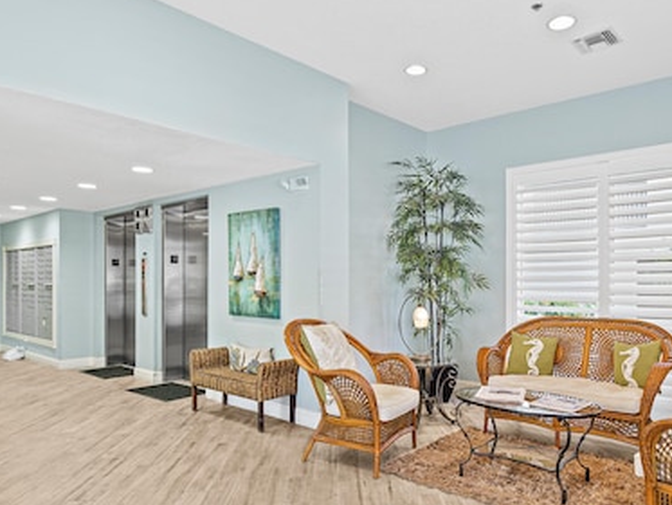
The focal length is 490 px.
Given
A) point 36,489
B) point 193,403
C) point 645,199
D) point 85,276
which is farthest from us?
point 85,276

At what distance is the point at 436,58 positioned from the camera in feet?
13.4

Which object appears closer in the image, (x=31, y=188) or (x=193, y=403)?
(x=193, y=403)

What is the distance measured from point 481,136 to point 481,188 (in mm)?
593

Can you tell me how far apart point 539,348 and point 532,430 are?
730 millimetres

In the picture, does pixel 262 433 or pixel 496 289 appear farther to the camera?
pixel 496 289

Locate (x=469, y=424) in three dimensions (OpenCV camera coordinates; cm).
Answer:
(125, 160, 438)

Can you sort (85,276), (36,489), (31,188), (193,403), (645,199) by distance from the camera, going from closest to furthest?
(36,489), (645,199), (193,403), (31,188), (85,276)

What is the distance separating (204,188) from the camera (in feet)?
19.2

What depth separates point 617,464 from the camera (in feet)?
10.7

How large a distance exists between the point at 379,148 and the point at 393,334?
2034 mm

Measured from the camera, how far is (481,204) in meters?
5.44

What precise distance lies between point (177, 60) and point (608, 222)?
3.89 metres

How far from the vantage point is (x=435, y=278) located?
5.03m

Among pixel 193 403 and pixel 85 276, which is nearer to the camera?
pixel 193 403

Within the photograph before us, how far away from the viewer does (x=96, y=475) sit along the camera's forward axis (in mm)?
3479

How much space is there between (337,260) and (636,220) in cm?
277

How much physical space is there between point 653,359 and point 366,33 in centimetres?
330

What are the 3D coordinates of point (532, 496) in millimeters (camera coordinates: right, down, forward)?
(1201, 1489, 2801)

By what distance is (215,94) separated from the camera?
374 centimetres

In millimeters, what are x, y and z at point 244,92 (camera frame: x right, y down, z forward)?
(-675, -1200, 3923)

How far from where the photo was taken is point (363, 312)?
5.02m

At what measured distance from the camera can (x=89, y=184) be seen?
231 inches
